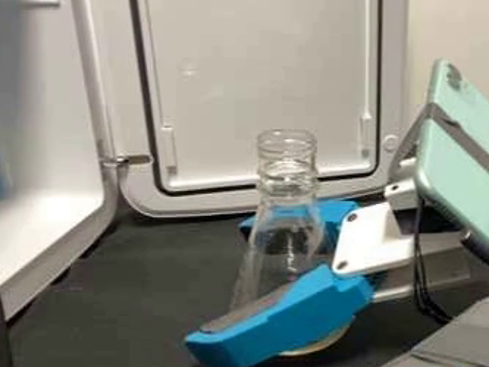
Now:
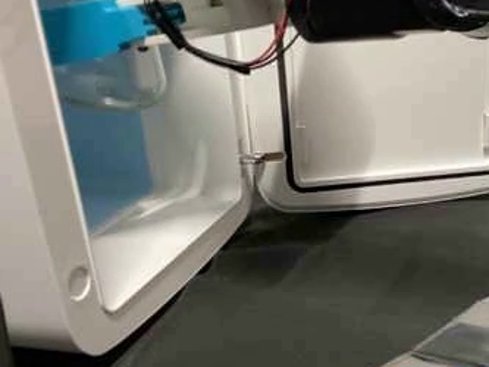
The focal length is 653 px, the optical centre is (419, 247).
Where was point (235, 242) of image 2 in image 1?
[96, 250]
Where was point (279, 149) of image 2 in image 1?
[144, 151]
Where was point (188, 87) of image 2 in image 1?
[38, 81]
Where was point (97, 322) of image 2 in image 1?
out of view
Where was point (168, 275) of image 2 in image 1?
[14, 286]
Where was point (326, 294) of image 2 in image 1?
[192, 300]
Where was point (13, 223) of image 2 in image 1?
out of view
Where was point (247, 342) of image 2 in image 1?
[101, 354]
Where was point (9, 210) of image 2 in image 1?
out of view
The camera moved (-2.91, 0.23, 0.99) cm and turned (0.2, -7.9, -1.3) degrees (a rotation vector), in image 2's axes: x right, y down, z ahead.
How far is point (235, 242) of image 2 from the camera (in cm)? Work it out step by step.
Match in image 1: (96, 250)
Lens distortion: too large to triangulate
Estimated depth ≈ 57.1 cm
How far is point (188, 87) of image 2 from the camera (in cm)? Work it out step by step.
Match in image 1: (38, 81)
Lens distortion: too large to triangulate
Estimated depth ≈ 55.8 cm
